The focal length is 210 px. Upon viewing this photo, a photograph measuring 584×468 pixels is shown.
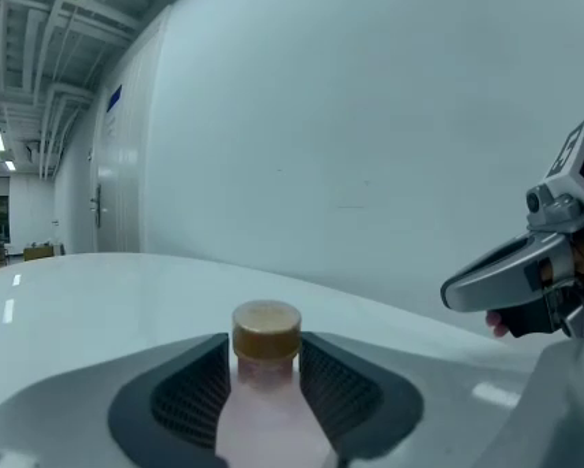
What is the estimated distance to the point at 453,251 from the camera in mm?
327

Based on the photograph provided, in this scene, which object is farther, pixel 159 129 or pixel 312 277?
pixel 159 129

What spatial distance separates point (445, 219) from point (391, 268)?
131 mm

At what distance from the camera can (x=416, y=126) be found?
340 mm

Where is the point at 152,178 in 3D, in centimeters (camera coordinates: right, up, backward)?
(-56.2, 22.9, -71.0)

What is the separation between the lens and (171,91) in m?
0.642

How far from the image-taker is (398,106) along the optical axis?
1.143ft

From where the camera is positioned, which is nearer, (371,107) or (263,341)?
(263,341)

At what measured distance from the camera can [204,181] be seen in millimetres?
575

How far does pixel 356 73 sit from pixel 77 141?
119.00 inches

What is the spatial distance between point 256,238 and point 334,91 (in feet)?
1.267

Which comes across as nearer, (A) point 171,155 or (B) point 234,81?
(B) point 234,81

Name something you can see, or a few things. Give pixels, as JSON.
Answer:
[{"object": "grey beak", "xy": [517, 277]}, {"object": "small container", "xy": [266, 420]}]

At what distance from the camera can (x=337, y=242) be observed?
1.379 feet

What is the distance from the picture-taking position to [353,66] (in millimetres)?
374

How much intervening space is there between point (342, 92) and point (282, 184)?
9.51 inches

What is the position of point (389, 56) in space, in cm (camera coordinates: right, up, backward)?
(21.4, 36.5, -34.0)

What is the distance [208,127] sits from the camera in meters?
0.558
